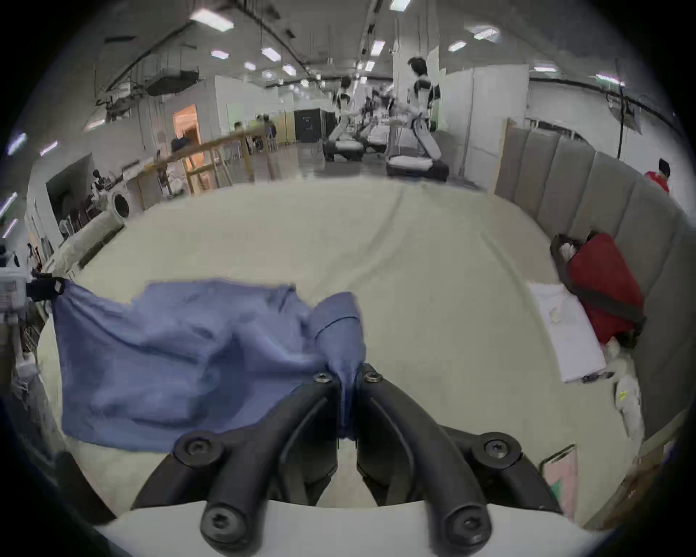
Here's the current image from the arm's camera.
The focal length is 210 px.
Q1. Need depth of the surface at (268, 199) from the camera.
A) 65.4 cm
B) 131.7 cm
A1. A) 65.4 cm

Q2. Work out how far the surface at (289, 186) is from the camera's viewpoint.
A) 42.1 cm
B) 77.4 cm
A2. B) 77.4 cm

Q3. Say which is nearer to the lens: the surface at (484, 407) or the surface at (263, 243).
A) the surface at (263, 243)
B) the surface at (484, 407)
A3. B) the surface at (484, 407)

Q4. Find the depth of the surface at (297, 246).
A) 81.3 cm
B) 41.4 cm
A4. B) 41.4 cm

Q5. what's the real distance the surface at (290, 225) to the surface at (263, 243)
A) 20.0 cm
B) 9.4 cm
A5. B) 9.4 cm

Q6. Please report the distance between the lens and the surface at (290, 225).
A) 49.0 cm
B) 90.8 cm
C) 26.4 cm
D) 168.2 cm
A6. A) 49.0 cm

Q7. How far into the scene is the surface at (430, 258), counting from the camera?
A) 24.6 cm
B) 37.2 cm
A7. B) 37.2 cm

